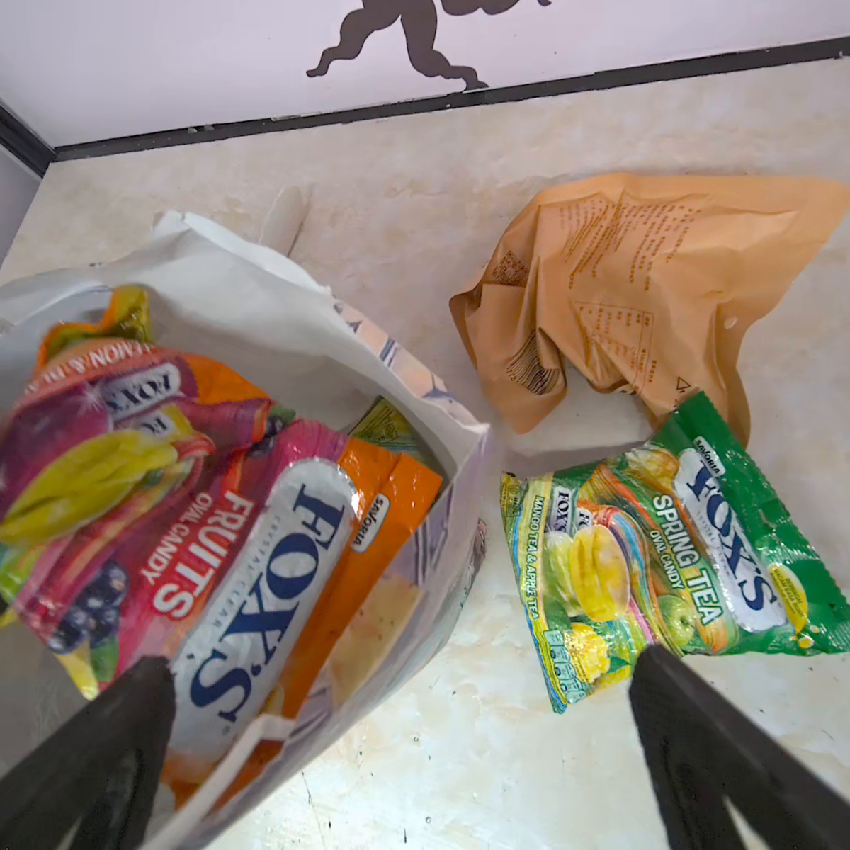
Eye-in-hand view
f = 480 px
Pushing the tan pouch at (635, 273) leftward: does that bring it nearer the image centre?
yes

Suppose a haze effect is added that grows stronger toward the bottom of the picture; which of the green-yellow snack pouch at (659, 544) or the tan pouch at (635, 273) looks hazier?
the green-yellow snack pouch

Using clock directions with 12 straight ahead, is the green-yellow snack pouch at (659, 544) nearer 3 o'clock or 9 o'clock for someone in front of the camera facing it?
9 o'clock

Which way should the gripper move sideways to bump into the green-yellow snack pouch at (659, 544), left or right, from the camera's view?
right

